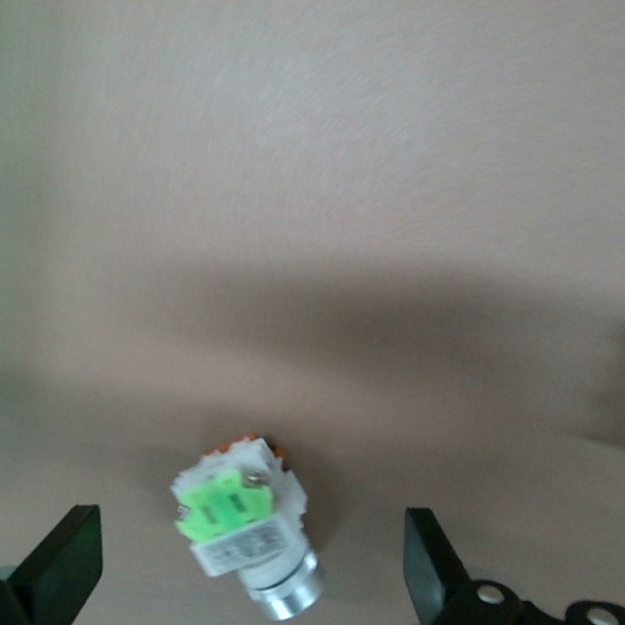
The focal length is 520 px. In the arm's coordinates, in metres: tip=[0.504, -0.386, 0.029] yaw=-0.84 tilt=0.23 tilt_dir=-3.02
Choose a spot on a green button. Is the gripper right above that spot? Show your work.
Green button: at (243, 520)
Going straight down, the gripper lands at: (266, 478)
Error right in the image ~ -0.008 m
Error up in the image ~ -0.015 m
Image right, in the arm's axes = (cos(yaw), sin(yaw)) = (cos(-0.84), sin(-0.84)) = (0.667, -0.745)
Image up, in the arm's axes = (-sin(yaw), cos(yaw)) = (0.745, 0.667)
Move = error right * image right + error up * image up = -0.008 * (0.667, -0.745) + (-0.015) * (0.745, 0.667) = (-0.017, -0.004) m
New position = tip + move = (0.504, -0.386) + (-0.017, -0.004) = (0.487, -0.390) m
Distance to move = sqrt((-0.017)**2 + (-0.004)**2) = 0.017 m
Lined up (within 0.02 m)? 0.017 < 0.02, so yes
